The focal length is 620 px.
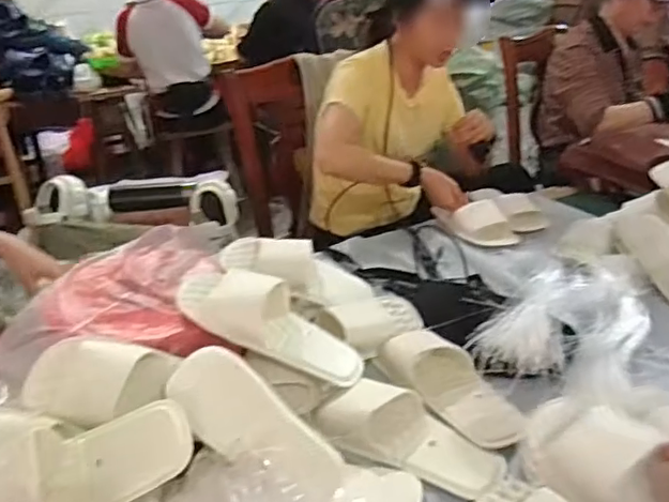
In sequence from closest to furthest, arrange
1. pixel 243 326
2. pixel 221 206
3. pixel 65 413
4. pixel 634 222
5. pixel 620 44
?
pixel 65 413
pixel 243 326
pixel 634 222
pixel 221 206
pixel 620 44

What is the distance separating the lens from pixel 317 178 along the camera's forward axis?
1.439 metres

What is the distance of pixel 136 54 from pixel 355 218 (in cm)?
137.6

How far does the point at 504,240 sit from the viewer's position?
115.4 centimetres

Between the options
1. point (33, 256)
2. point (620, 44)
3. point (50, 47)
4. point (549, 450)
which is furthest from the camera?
point (50, 47)

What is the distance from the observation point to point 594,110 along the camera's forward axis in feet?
4.881

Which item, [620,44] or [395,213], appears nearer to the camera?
[395,213]

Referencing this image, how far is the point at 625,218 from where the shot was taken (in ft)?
3.492

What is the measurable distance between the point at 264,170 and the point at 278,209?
106mm

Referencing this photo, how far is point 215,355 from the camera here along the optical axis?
0.732 meters

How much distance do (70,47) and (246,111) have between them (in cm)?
139.7

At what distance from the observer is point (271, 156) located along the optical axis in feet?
5.149

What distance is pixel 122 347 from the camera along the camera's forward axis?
76.5cm

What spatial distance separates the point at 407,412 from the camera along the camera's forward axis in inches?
30.43

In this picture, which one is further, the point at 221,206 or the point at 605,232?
the point at 221,206

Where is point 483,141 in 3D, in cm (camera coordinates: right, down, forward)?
(32.1, -23.6, 131.3)

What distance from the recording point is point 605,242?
1062 mm

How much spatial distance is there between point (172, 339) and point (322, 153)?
1.849 ft

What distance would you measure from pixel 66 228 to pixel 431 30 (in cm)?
89.4

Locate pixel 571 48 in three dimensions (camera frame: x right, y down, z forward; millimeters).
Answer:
(597, -510, 1519)

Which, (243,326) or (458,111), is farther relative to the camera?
(458,111)

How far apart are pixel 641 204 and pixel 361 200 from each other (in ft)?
1.824

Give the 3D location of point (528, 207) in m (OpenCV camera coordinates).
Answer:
(0.387, -0.088, 1.223)
